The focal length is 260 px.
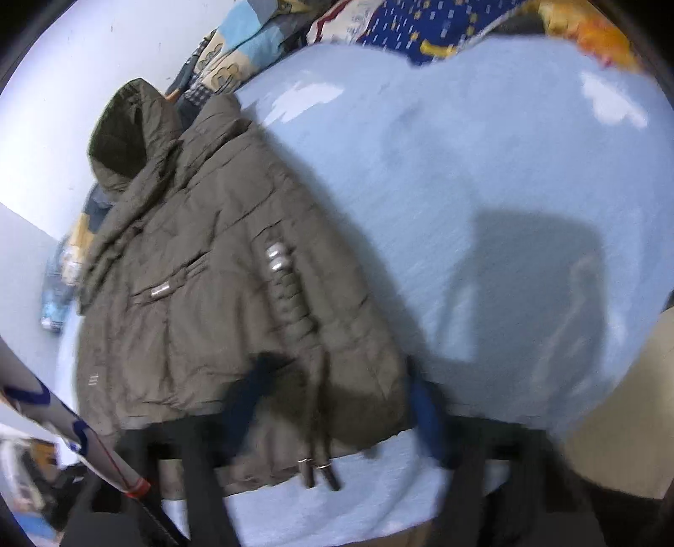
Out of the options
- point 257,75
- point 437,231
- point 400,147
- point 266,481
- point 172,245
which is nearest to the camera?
point 266,481

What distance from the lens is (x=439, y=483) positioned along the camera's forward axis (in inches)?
3.66

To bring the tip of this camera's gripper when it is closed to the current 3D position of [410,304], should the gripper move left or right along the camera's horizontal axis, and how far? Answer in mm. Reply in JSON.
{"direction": "right", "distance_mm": 39}

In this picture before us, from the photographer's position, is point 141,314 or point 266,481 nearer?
point 266,481

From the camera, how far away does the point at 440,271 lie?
12.7cm

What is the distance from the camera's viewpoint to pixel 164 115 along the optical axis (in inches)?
14.27

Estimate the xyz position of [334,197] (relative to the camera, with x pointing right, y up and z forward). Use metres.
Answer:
(0.002, 0.066, 0.175)

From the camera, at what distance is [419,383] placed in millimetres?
91

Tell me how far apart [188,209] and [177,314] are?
0.111 meters

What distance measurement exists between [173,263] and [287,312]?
13.1 cm

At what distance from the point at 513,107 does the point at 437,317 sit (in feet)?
0.659

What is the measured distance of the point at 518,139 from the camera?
129mm

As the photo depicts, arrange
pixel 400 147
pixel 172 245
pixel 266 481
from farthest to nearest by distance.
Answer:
pixel 172 245 → pixel 400 147 → pixel 266 481

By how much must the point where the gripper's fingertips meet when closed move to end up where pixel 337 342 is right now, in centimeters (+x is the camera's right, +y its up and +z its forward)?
(0.1, 1.5, -2.3)

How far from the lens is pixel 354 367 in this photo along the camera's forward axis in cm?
10.0

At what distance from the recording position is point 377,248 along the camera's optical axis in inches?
5.76

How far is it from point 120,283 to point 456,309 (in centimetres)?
35.7

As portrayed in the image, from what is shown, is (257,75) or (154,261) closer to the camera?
(154,261)

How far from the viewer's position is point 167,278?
181mm

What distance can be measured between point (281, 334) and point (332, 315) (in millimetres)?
25

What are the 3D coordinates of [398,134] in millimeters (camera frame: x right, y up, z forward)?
(53, 124, 175)

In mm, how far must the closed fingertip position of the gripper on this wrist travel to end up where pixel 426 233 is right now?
86

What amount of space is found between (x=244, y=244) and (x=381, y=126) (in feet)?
0.502

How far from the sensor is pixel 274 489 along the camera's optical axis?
0.422 feet

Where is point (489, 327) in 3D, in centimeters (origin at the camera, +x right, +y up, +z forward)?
(7.5, -1.8, 10.6)

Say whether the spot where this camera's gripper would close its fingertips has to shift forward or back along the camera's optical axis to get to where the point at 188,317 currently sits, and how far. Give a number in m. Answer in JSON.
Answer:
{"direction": "forward", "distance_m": 0.020}

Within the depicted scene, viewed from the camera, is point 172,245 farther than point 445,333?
Yes
